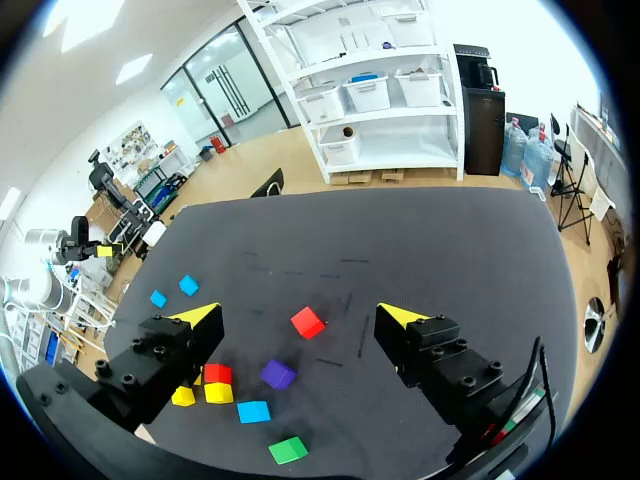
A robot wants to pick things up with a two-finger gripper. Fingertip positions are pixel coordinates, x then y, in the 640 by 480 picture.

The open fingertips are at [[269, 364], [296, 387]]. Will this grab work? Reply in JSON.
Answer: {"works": true}

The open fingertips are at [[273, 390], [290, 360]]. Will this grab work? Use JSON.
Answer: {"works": true}

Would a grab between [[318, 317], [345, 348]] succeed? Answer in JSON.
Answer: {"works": false, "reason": "finger_hits_object"}

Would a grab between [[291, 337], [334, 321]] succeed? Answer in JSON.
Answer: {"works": true}

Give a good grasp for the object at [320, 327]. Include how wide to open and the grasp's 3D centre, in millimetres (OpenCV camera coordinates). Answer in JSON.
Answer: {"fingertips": [[295, 336], [325, 313]], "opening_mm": 53, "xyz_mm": [5, 127, 272]}

